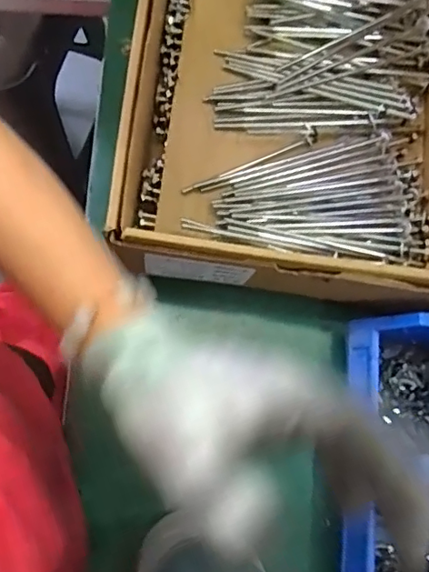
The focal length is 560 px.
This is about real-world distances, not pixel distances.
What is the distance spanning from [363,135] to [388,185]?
4.8cm

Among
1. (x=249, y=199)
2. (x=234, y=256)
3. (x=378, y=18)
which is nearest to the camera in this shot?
(x=234, y=256)

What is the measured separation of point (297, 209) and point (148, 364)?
0.797ft

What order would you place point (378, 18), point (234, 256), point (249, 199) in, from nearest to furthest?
point (234, 256) → point (249, 199) → point (378, 18)

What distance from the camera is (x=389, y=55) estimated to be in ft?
1.64

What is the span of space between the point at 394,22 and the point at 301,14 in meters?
0.08

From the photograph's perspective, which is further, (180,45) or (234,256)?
(180,45)

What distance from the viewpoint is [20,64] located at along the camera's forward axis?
815 mm

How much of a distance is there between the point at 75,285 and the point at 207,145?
0.23m

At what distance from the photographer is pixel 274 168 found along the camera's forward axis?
0.47 metres

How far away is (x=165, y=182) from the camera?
1.470ft

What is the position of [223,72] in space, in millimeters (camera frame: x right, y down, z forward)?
(6, -180, 475)

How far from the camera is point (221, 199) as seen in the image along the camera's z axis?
17.75 inches

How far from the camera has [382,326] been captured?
433 millimetres

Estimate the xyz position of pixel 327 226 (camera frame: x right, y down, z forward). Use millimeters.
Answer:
(89, -47, 459)

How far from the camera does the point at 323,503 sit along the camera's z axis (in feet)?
1.45

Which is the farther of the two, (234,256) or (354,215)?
(354,215)

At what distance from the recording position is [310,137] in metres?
0.47

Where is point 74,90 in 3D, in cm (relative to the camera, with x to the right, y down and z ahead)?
(-31.3, -43.3, 121.0)

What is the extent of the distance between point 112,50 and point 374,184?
0.897 feet

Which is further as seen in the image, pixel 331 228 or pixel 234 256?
pixel 331 228

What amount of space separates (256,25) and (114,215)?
0.23 meters

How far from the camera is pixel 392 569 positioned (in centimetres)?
43.1
